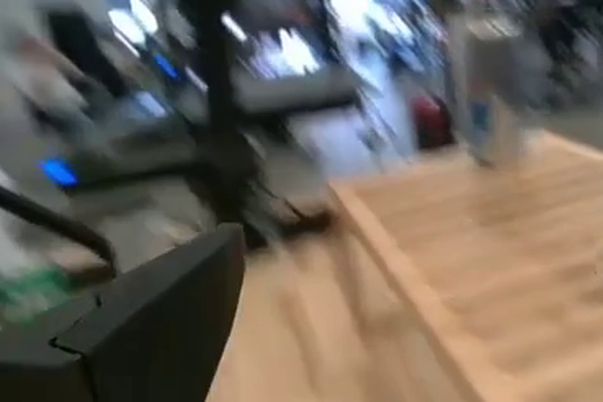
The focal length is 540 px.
- How far does the hand need to go straight ahead to be even with the slim can seen at (482, 90)? I need it in meters.
- About 0.388 m
